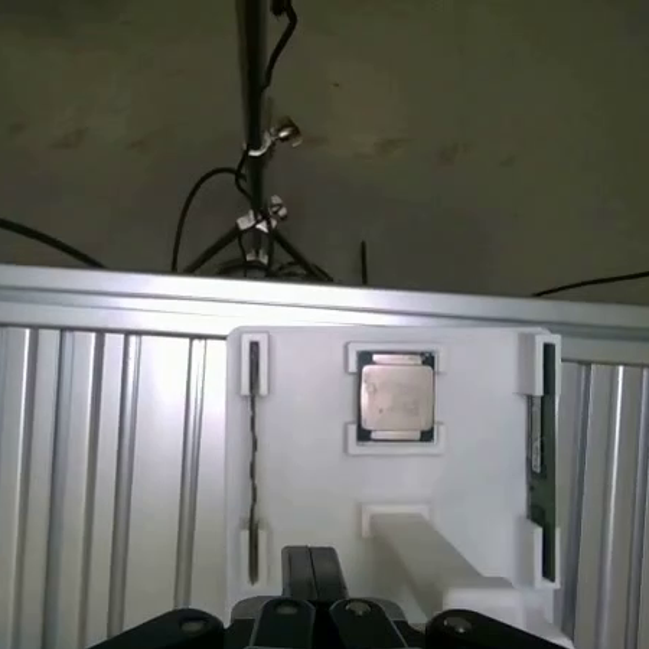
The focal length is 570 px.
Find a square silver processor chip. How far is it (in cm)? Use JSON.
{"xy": [395, 381], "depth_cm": 32.6}
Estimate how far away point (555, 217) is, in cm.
123.7
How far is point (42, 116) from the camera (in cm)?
121.7
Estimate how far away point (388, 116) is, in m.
1.24
